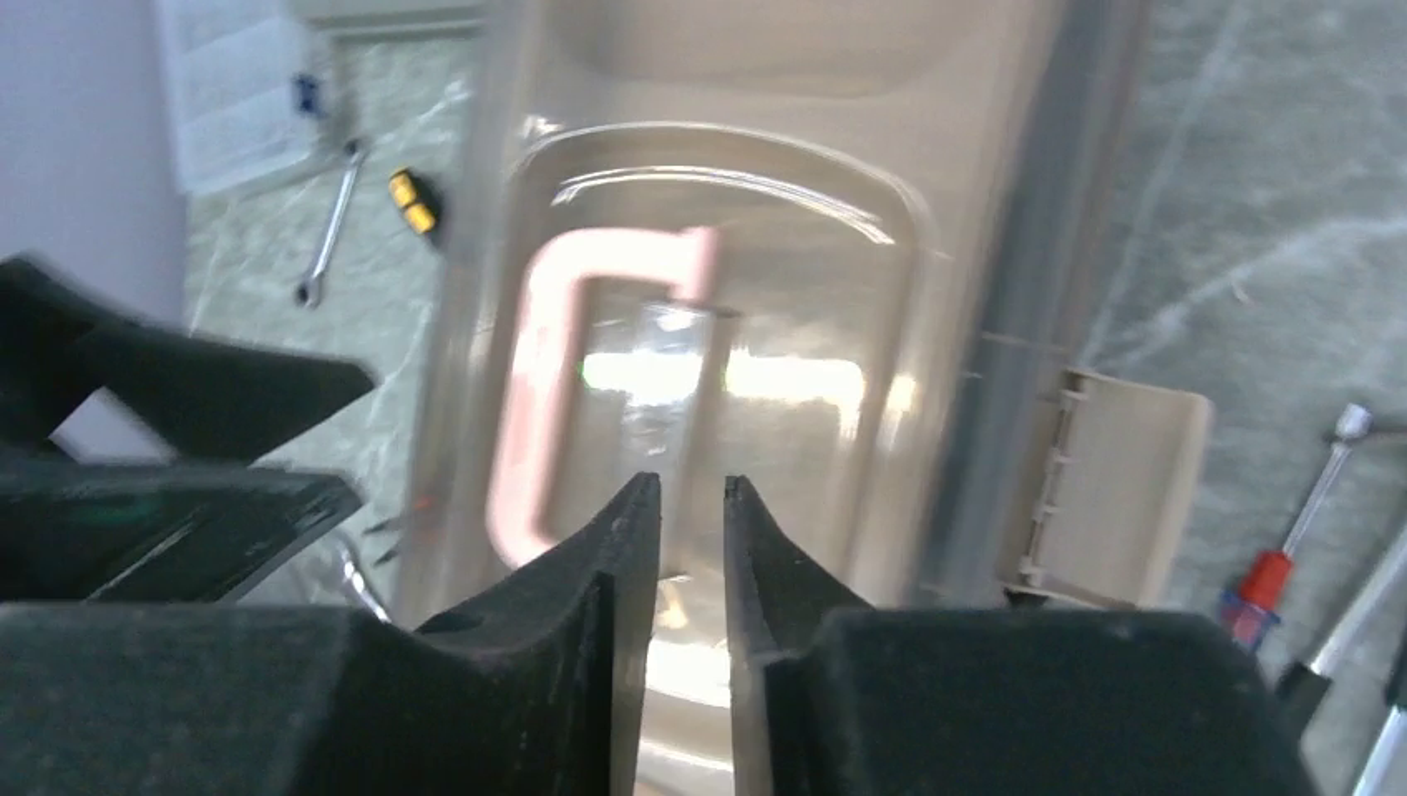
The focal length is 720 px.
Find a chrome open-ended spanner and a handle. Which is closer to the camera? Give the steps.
Chrome open-ended spanner: pixel (354, 150), depth ≈ 53.6 cm
Handle: pixel (642, 256), depth ≈ 21.0 cm
Compare the depths: 21.0 < 53.6
Closer to the camera: handle
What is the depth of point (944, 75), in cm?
17.7
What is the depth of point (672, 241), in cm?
20.7
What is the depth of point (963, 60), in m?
0.175
